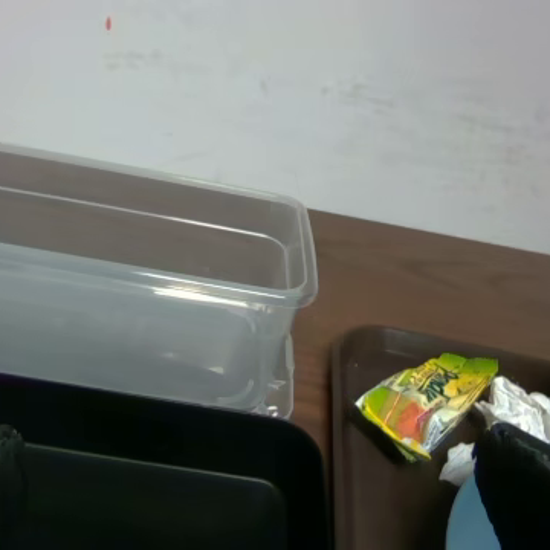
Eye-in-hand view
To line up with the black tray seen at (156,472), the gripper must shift left.
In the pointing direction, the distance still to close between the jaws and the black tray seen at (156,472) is 4.7 inches.
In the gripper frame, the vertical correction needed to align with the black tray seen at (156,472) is 5.5 inches down.
